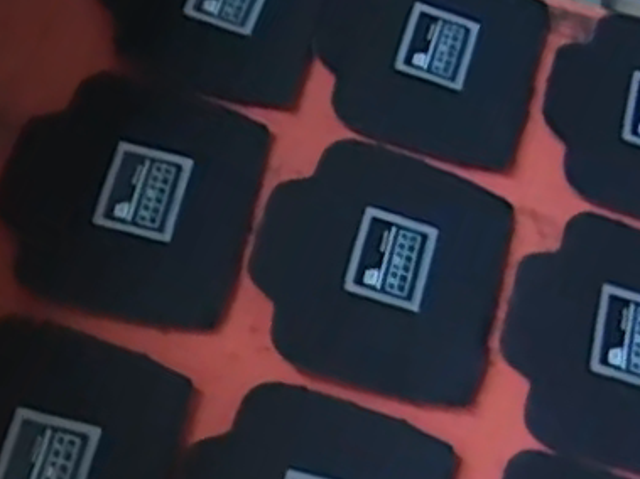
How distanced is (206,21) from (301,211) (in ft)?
0.414

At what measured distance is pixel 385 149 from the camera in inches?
21.07

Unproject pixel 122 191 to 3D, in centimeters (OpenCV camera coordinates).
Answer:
(-9.8, -2.3, 50.1)

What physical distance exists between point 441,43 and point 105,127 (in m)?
0.195

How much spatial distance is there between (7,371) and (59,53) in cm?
17.7

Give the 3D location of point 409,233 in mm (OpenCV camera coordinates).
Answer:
(45, -2, 514)

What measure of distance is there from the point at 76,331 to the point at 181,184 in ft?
0.306

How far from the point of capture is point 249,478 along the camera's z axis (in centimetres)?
44.1

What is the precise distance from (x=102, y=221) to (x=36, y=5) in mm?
141

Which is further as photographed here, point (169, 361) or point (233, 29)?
point (233, 29)

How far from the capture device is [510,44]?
0.587m

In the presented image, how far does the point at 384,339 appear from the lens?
488 millimetres

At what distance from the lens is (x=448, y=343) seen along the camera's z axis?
48.9 cm

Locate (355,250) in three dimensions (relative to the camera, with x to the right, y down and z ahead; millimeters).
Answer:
(17, 6, 503)

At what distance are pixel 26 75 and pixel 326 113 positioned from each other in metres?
0.157

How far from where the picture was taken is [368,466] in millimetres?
452

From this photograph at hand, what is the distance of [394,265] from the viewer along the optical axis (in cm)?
50.5

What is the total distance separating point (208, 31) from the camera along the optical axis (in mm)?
558

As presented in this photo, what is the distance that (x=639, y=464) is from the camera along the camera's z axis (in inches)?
18.72
